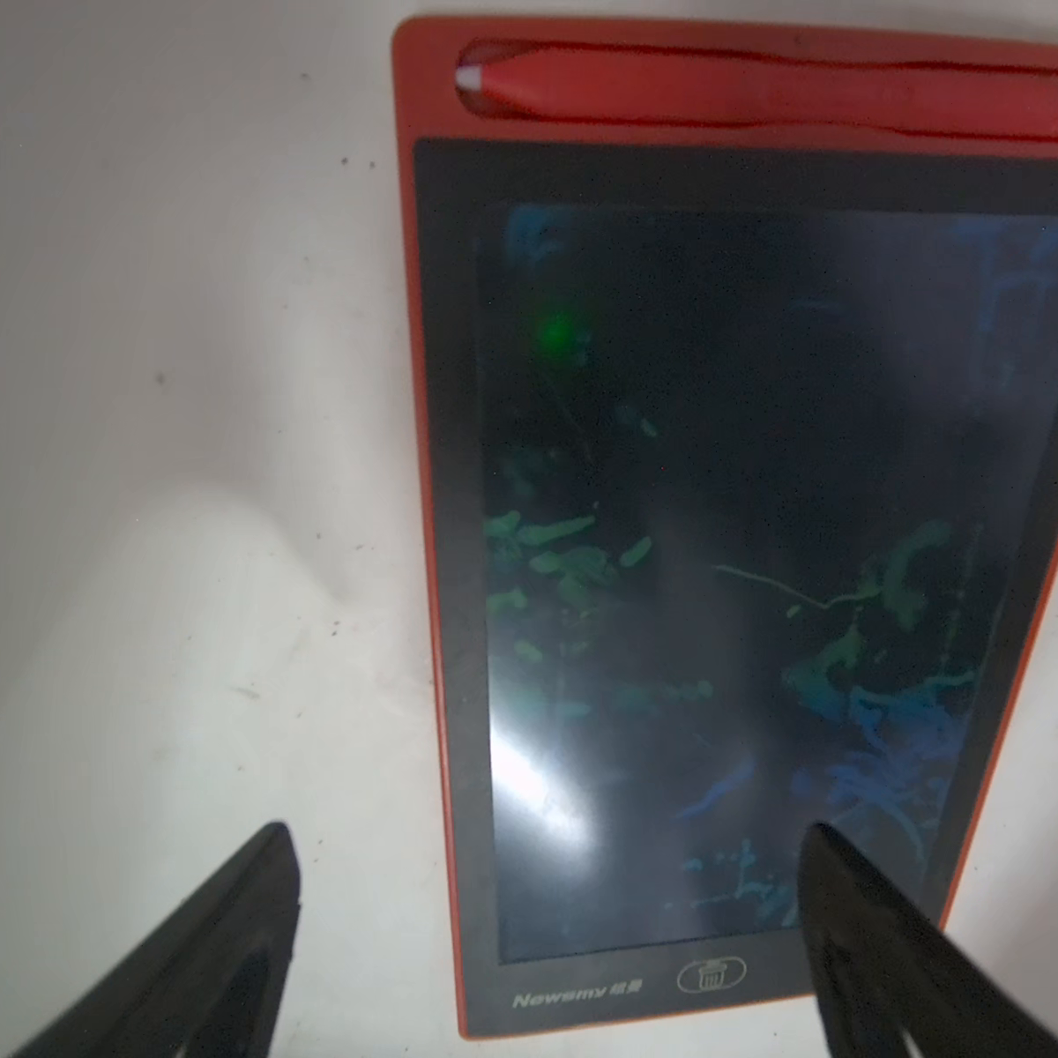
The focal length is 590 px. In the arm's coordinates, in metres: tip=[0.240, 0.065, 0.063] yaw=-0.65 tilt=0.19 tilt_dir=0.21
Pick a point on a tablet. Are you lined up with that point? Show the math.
Tablet: pixel (767, 350)
Where the gripper would land: (534, 692)
Gap right in the image ≈ 0.040 m
Gap up in the image ≈ 0.072 m
Image right, in the arm's axes = (cos(yaw), sin(yaw)) = (cos(-0.65), sin(-0.65)) = (0.796, -0.605)
Image up, in the arm's axes = (-sin(yaw), cos(yaw)) = (0.605, 0.796)
Move = gap right × image right + gap up × image up = 0.040 × (0.796, -0.605) + 0.072 × (0.605, 0.796) = (0.075, 0.033) m
Goal = tip + move = (0.240, 0.065) + (0.075, 0.033) = (0.315, 0.098) m
Distance to move = √(0.075² + 0.033²) = 0.082 m
Lined up (within 0.02 m)? 0.082 ≥ 0.02, so no
